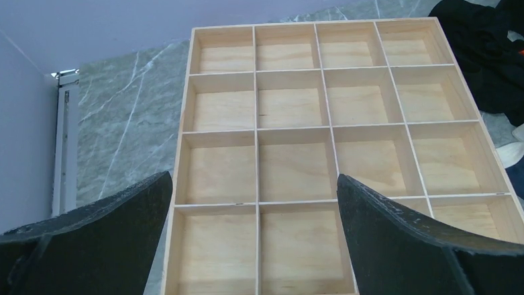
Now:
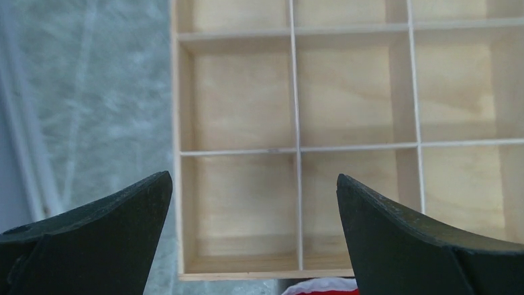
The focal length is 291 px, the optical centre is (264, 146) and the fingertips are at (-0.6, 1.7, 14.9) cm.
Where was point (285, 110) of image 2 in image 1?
[252, 182]
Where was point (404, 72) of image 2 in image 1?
[334, 156]
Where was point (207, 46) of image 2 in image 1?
[202, 140]
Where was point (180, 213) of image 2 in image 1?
[167, 258]
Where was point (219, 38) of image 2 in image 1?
[210, 133]
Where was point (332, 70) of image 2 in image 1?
[286, 157]
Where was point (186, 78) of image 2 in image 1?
[184, 161]
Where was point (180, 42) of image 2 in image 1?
[183, 135]
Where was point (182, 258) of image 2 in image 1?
[164, 288]
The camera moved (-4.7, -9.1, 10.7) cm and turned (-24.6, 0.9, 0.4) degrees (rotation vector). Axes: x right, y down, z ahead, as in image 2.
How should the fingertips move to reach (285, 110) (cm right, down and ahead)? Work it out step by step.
Same point in image 1: (252, 182)
Lens distortion: small
Corrected for the turn = (252, 182) rotated by (24.6, -0.9, -0.4) degrees = (247, 54)
Parallax in y = 54 − 110 = -56 px
Pixels from centre = 54 − 146 = -92 px
Depth = (focal length × move down − pixels from centre × move ahead) / parallax = (291 × (-9.1) − (-92) × 10.7) / (-56) = (-2648.1 − (-984.4)) / (-56) = -1663.7 / (-56) = 29.7 cm
Right of the camera = (x − centre x) × depth / focal length = (285 − 264) × 29.7 / 291 = 2.1 cm
Down from the camera = (y − centre y) × depth / focal length = (110 − 146) × 29.7 / 291 = -3.7 cm
Offset = (right, down, depth) − fingertips = (2.1, -3.7, 29.7) − (-0.6, 1.7, 14.9) = (2.7, -5.4, 14.8) cm
Is that point where the fingertips would close? no
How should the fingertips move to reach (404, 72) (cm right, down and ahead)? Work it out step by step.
Same point in image 1: (334, 156)
Lens distortion: small
Corrected for the turn = (334, 156) rotated by (24.6, -0.9, -0.4) degrees = (334, 24)
Parallax in x = 334 − 404 = -70 px
Pixels from centre = 334 − 264 = 70 px
Depth = (focal length × move right − pixels from centre × move ahead) / parallax = (291 × (-4.7) − 70 × 10.7) / (-70) = (-1367.7 − 749) / (-70) = -2116.7 / (-70) = 30.2 cm
Right of the camera = (x − centre x) × depth / focal length = (404 − 264) × 30.2 / 291 = 14.5 cm
Down from the camera = (y − centre y) × depth / focal length = (72 − 146) × 30.2 / 291 = -7.7 cm
Offset = (right, down, depth) − fingertips = (14.5, -7.7, 30.2) − (-0.6, 1.7, 14.9) = (15.1, -9.4, 15.3) cm
Is that point where the fingertips would close? no
